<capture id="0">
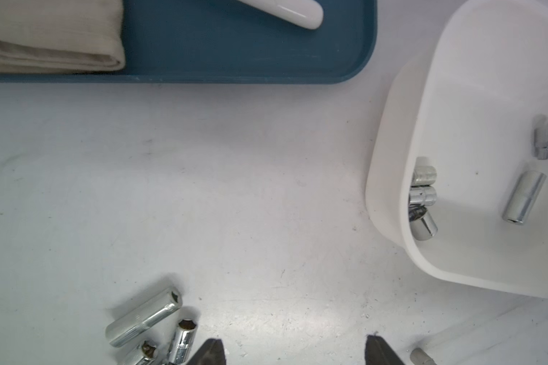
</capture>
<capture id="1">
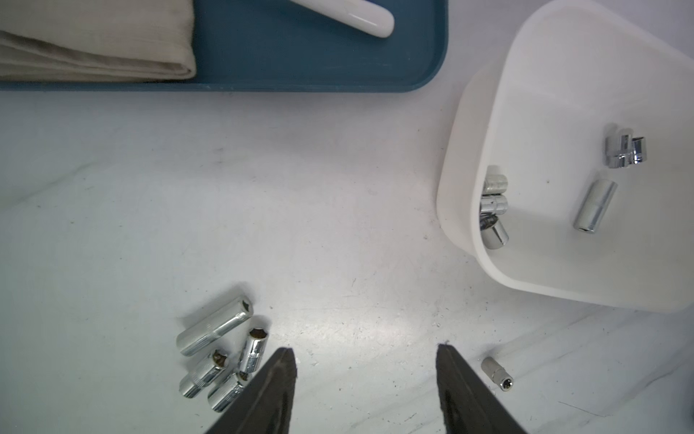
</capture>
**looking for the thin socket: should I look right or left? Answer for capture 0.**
left

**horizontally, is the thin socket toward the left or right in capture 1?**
left

